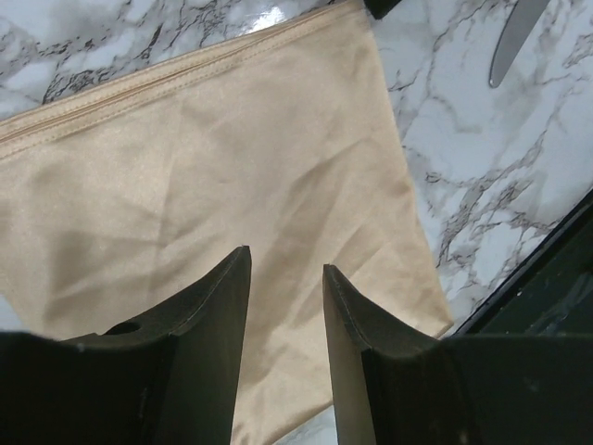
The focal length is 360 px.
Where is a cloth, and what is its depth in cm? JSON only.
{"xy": [256, 139], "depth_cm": 21.9}
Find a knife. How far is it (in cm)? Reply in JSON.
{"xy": [507, 48], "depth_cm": 26.5}
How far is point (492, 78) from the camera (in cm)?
26.6
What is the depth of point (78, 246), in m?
0.198
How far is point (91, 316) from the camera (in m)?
0.207
